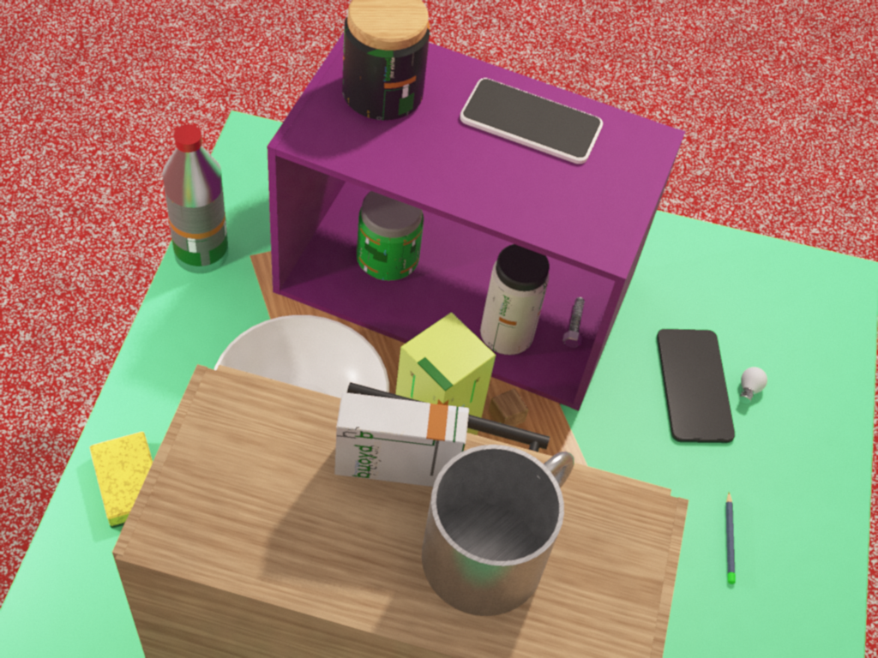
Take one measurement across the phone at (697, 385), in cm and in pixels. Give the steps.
Real size ≈ 7.5 cm
Edges: (665, 390), (725, 381)
Apparent size = sqrt((725 - 665)^2 + (390 - 381)^2) = 61 px
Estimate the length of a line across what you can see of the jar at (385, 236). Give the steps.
Real size ≈ 7.5 cm
Edges: (358, 233), (421, 240)
Apparent size = sqrt((421 - 358)^2 + (240 - 233)^2) = 63 px
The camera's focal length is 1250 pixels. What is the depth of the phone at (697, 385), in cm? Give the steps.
Depth = focal length * real size / apparent size = 1250 * 7.5 / 61 = 153.7 cm
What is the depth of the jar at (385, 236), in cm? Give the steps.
Depth = focal length * real size / apparent size = 1250 * 7.5 / 63 = 148.8 cm
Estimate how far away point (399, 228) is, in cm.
144.1
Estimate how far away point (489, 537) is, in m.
0.90
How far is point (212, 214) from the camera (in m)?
1.44
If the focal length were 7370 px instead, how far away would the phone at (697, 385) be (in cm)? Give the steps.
Depth = focal length * real size / apparent size = 7370 * 7.5 / 61 = 906.1 cm
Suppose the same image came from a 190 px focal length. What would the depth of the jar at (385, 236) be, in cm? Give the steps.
Depth = focal length * real size / apparent size = 190 * 7.5 / 63 = 22.6 cm
